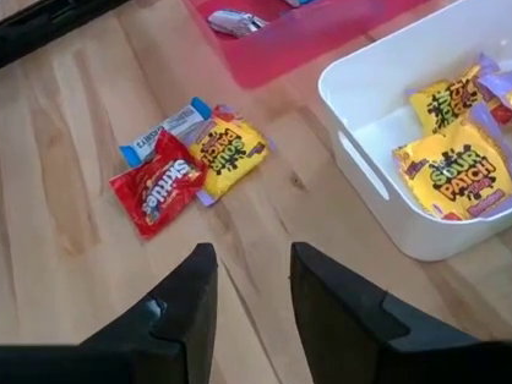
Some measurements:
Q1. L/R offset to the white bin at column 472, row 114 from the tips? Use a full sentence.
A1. For the fingers to line up with the white bin at column 472, row 114, the hand should shift 17 centimeters right.

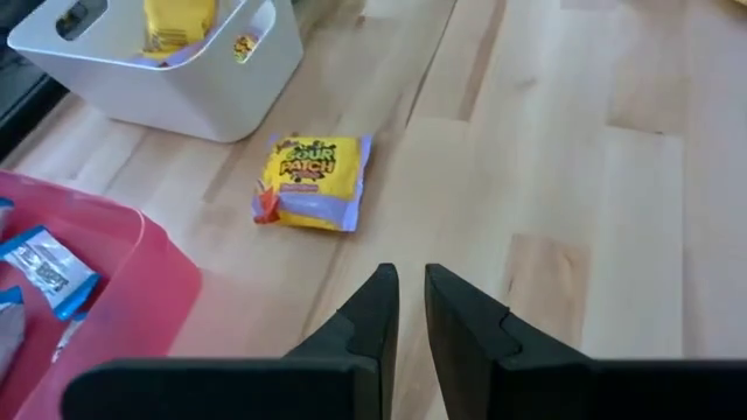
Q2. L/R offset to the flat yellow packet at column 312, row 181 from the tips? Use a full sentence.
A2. For the fingers to line up with the flat yellow packet at column 312, row 181, the hand should shift 5 centimeters left.

